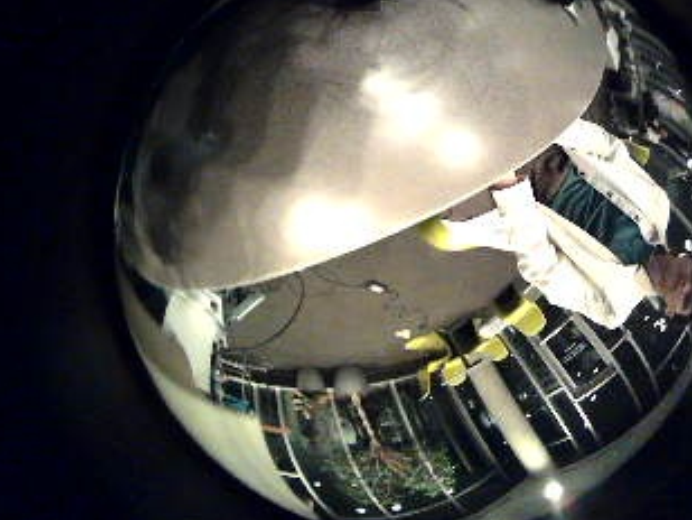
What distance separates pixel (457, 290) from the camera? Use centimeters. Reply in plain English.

The camera sees pixel (457, 290) at a depth of 146.3 cm.

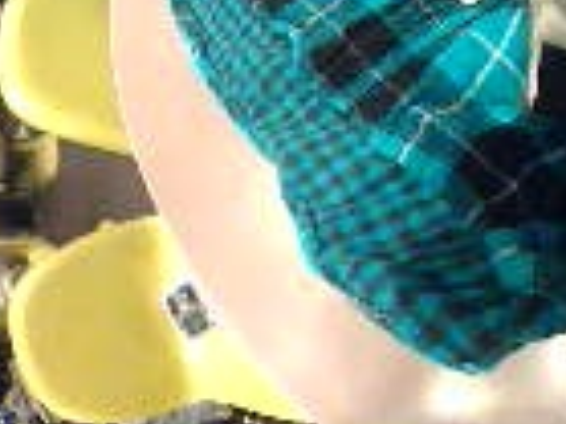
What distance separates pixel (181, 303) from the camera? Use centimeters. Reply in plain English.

The camera sees pixel (181, 303) at a depth of 67.0 cm.

